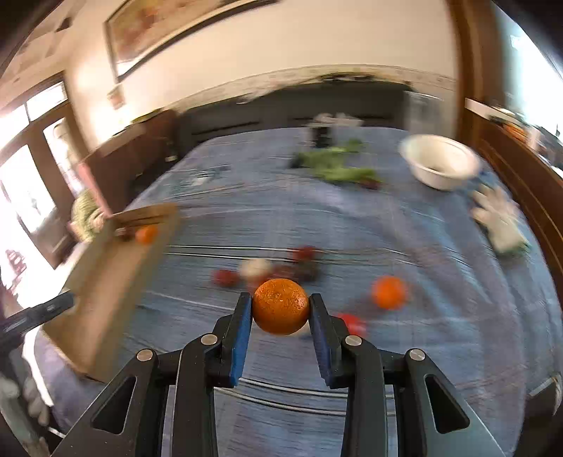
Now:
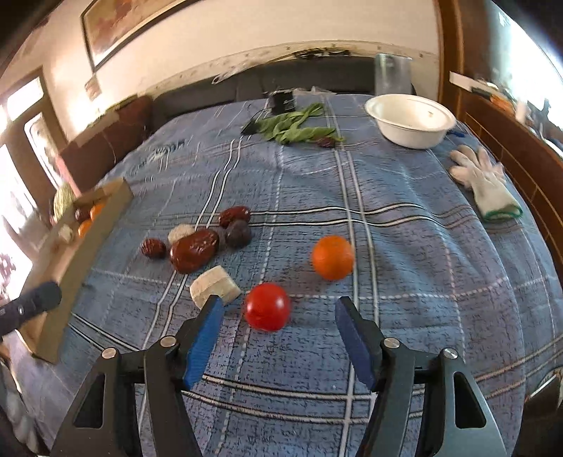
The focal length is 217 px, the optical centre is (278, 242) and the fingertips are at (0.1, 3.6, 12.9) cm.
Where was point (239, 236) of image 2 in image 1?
[314, 273]
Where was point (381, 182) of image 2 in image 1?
[419, 226]
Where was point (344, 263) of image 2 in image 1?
[400, 297]
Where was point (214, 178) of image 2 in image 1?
[272, 213]
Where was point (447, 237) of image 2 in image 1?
[469, 274]
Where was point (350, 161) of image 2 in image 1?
[392, 204]
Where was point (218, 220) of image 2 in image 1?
[286, 256]
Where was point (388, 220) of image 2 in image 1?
[427, 261]
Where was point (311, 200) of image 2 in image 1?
[367, 242]
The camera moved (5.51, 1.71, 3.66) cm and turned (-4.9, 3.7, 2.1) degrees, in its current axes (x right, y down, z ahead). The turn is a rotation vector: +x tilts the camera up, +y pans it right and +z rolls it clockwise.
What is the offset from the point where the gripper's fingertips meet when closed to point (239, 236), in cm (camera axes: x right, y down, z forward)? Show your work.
In image 1: (314, 273)
Lens distortion: small
Without the rotation = (314, 273) rotated by (4.9, -3.7, -2.1) degrees = (300, 253)
Shift in x = 300 - 239 = 61 px
Pixels from centre = 300 - 278 = 22 px
Depth = (focal length * move right - pixels from centre * move ahead) / shift = (217 * 5.51 - 22 * 3.66) / 61 = (1195.67 - 80.52) / 61 = 1115.15 / 61 = 18.3 cm
Right of the camera = (x - centre x) * depth / focal length = (239 - 278) * 18.3 / 217 = -3.3 cm
Down from the camera = (y - centre y) * depth / focal length = (236 - 242) * 18.3 / 217 = -0.5 cm
From the fingertips = (right, down, depth) - fingertips = (-3.3, -0.5, 18.3) - (0.1, 3.6, 12.9) = (-3.4, -4.1, 5.4) cm
Between the fingers? no
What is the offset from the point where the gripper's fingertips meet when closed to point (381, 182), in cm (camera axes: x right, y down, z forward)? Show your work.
In image 1: (419, 226)
Lens distortion: too large to triangulate
Estimated depth ≈ 19.9 cm
Right of the camera ≈ 10.6 cm
Down from the camera ≈ -6.1 cm
From the fingertips = (right, down, depth) - fingertips = (10.6, -6.1, 19.9) - (0.1, 3.6, 12.9) = (10.5, -9.7, 7.0) cm
Between the fingers? no
